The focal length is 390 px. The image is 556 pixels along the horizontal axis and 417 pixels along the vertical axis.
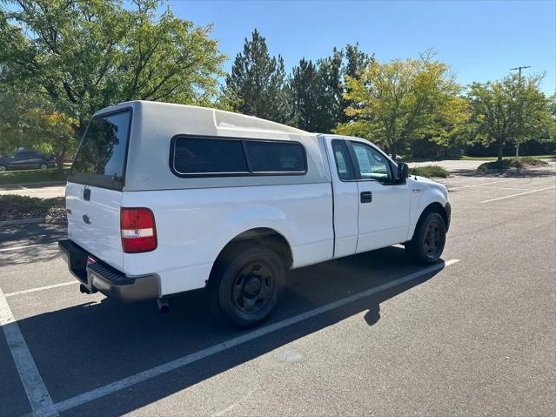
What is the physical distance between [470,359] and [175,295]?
8.37 feet

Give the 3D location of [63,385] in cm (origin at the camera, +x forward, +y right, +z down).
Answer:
(292, -161, 133)

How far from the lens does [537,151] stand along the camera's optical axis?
50819 mm

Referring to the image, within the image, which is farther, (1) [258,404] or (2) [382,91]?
(2) [382,91]

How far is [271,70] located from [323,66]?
547 centimetres

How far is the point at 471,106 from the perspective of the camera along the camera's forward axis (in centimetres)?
2841

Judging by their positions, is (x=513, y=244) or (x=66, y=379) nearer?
(x=66, y=379)

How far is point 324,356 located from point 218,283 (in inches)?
44.4

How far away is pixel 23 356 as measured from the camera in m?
3.31

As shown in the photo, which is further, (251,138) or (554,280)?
(554,280)

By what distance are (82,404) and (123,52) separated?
932cm

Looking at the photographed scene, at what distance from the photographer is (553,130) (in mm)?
28835

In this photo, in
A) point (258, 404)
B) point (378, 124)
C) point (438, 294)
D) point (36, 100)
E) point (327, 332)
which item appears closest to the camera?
point (258, 404)

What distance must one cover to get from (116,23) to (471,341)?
390 inches

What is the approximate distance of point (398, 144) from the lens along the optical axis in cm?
2474

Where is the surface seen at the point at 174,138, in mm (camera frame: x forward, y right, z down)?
(3358, -895, -602)

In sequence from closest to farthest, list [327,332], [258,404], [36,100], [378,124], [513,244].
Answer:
[258,404] → [327,332] → [513,244] → [36,100] → [378,124]

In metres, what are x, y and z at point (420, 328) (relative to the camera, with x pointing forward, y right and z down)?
(3.83, 1.40, 1.18)

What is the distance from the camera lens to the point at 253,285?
152 inches

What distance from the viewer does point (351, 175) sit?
468cm

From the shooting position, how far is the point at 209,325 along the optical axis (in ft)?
13.0

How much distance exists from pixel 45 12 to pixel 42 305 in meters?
8.32

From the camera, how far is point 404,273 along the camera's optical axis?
5.52 metres
